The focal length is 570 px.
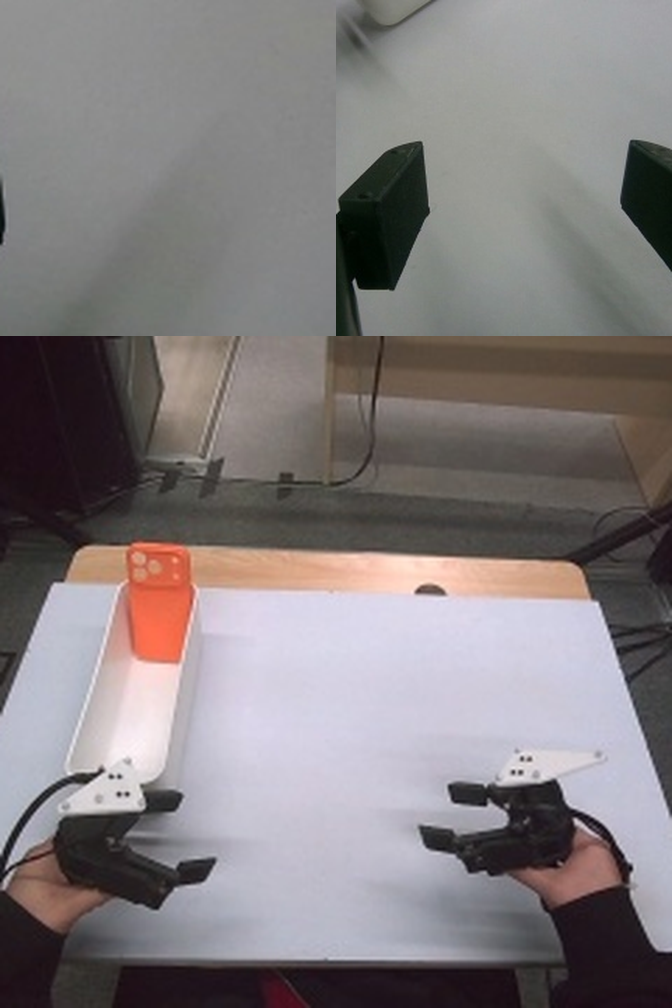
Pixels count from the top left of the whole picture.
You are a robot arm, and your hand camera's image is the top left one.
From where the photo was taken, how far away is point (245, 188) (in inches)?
7.01

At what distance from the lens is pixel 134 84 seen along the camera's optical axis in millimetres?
190

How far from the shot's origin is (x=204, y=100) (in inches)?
7.55

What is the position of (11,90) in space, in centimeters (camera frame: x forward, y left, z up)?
(18.2, 5.0, 2.5)

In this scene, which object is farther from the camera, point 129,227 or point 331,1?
point 331,1

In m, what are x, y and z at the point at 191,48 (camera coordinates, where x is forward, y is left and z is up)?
(0.203, -0.009, 0.044)

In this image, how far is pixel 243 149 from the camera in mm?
185

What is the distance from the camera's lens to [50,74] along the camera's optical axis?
187 mm

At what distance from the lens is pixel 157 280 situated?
0.160 meters

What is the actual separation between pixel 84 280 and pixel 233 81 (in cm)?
8.6

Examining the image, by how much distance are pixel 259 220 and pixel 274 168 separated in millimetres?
20

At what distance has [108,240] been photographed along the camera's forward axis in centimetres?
16.3

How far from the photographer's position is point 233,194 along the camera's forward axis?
0.578ft

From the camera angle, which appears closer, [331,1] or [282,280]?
[282,280]

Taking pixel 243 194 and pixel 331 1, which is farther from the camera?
pixel 331 1

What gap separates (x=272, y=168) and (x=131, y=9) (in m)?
0.079

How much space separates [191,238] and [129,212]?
20mm

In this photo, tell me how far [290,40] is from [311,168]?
0.182 feet

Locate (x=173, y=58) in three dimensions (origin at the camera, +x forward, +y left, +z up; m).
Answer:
(0.198, -0.002, 0.039)

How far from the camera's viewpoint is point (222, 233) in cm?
17.0
